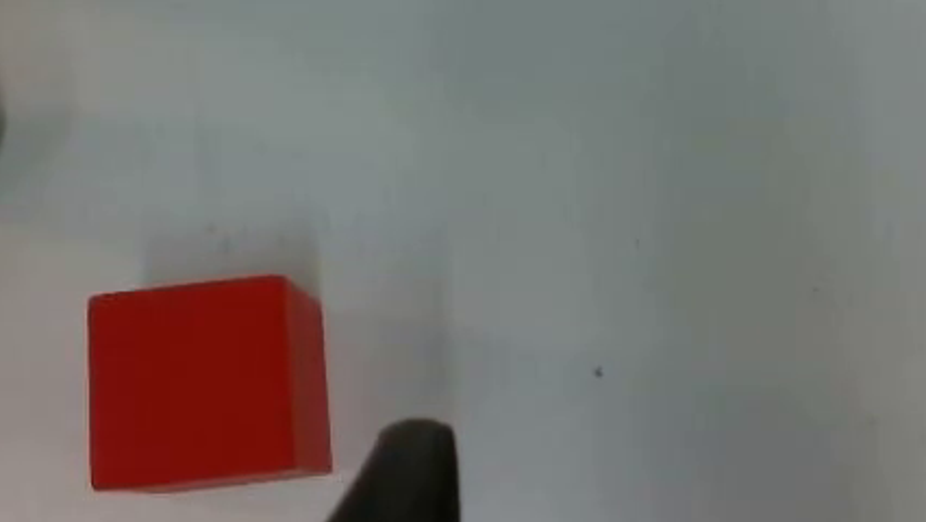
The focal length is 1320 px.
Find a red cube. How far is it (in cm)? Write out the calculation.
Position in the image: (205, 373)
Endpoints: (89, 391), (324, 375)
Size in the image = √((324 − 89)² + (391 − 375)²) = 236 px
Physical size ≈ 6.3 cm
Distance = focal length × physical size ÷ size in the image = 1320 × 6.3 ÷ 236 = 35.2 cm
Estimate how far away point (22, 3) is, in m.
0.411
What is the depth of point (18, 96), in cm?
40.3
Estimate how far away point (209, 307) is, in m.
0.330
